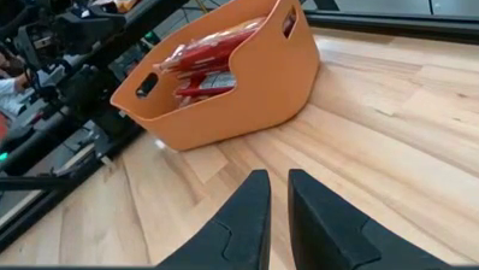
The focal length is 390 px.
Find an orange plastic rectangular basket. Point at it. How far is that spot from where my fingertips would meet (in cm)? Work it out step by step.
Where the fingertips would meet: pixel (282, 182), depth ≈ 10.9 cm
Orange plastic rectangular basket: pixel (273, 60), depth ≈ 42.2 cm
Ahead = object depth - fingertip depth = 42.2 - 10.9 = 31.3 cm
Right of the fingertips ≈ 2.1 cm
Down from the fingertips ≈ -7.8 cm
Distance = √(ahead² + right² + down²) = √(31.3² + 2.1² + (-7.8)²) = 32.3 cm
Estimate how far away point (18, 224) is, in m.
0.697
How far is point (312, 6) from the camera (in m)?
0.736
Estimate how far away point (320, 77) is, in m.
0.501
